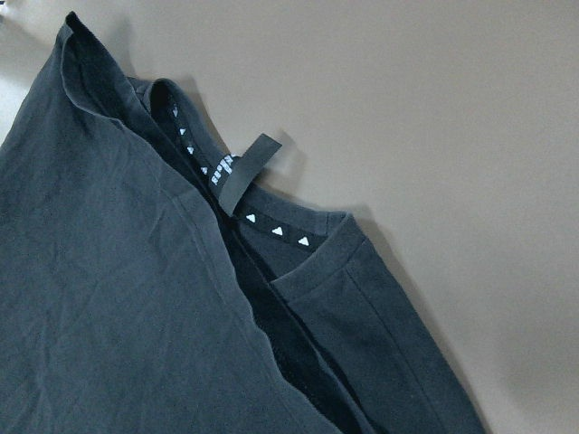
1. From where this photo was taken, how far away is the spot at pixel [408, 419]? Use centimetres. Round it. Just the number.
19
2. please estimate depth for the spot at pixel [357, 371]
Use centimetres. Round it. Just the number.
21
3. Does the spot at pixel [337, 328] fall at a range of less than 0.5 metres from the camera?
yep
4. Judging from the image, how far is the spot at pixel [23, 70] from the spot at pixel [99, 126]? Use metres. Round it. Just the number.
0.21
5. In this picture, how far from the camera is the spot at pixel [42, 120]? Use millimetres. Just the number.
347
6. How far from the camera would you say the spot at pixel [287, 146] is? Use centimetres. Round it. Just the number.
27
